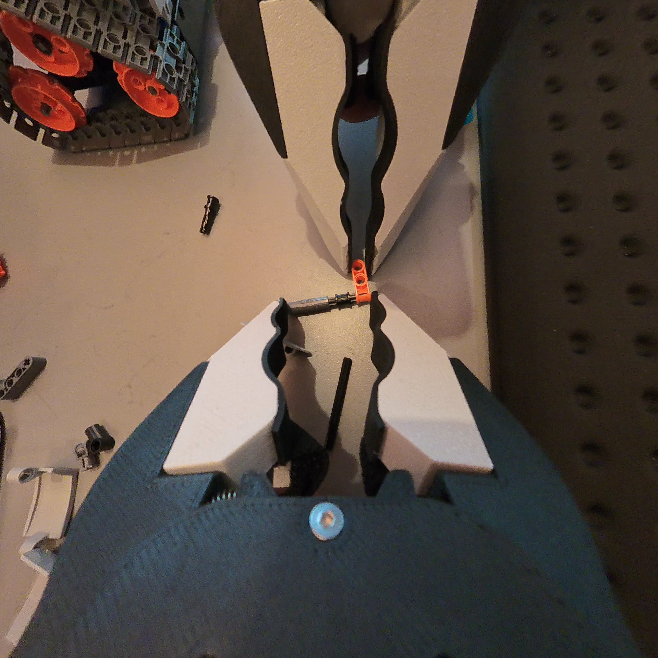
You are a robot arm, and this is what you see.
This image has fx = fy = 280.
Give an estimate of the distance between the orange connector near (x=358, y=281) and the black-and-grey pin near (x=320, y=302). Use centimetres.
2.5 cm
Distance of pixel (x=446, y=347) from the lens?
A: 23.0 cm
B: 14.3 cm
B
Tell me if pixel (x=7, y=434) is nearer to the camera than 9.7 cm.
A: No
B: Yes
A
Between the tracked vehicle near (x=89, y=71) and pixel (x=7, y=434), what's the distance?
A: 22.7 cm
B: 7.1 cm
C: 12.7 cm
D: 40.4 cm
A
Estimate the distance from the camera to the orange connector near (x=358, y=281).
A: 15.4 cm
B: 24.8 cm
A
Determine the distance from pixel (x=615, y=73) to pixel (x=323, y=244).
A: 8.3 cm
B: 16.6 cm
B
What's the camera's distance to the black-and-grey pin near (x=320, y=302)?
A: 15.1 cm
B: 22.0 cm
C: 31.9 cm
A
